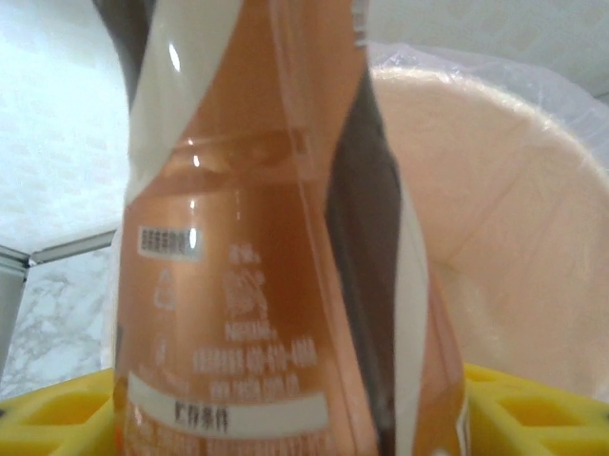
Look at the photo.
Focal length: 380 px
- depth reading for the surface at [491, 274]: 345 millimeters
- farther item, the surface at [141, 363] vs the surface at [515, 141]: the surface at [515, 141]
- the surface at [153, 284] to the surface at [497, 99] dist: 190 millimeters
- straight-line distance the surface at [343, 101] to the surface at [515, 141]: 172 millimeters
- the surface at [497, 99] camera range: 186 millimeters
